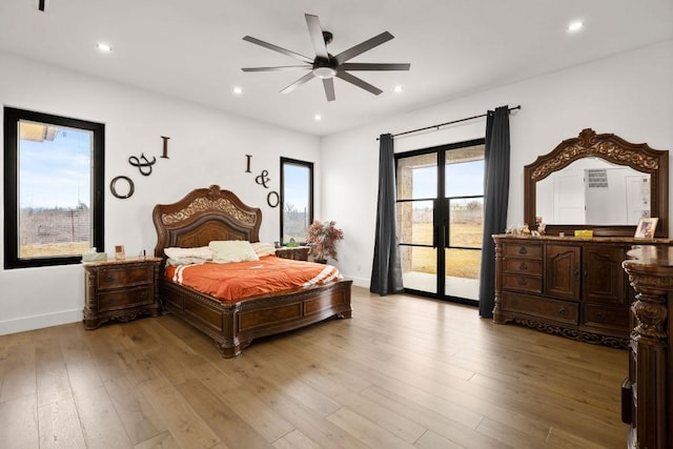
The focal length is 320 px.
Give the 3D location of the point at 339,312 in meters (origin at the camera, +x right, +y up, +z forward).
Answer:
(0.03, -1.13, 4.06)

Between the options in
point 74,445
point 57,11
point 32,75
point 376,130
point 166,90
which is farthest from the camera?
point 376,130

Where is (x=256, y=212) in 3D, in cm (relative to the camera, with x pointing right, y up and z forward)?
(-143, 21, 563)

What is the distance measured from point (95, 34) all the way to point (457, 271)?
17.5 feet

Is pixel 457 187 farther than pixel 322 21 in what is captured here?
Yes

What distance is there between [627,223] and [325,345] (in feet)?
11.5

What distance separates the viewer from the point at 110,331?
360 centimetres

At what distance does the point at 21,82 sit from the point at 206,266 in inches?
114

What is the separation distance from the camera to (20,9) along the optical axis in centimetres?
280

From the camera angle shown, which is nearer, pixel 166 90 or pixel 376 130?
pixel 166 90

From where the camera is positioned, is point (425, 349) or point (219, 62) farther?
point (219, 62)

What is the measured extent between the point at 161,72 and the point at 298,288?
3163mm

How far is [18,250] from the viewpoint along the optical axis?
11.9 feet

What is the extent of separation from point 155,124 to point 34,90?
1.27m

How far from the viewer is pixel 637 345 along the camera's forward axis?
128 centimetres

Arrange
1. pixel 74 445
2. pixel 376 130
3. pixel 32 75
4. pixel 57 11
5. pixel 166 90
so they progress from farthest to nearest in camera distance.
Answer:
pixel 376 130, pixel 166 90, pixel 32 75, pixel 57 11, pixel 74 445

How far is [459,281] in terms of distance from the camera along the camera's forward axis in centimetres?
493

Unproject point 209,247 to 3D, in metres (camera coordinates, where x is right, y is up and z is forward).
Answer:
(-1.89, -0.34, 4.73)

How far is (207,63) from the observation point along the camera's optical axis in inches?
147

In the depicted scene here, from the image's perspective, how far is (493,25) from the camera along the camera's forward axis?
299cm

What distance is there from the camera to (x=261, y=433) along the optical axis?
1886 millimetres

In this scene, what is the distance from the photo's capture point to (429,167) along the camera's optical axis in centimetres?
529

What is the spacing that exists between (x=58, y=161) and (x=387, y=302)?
15.8 ft
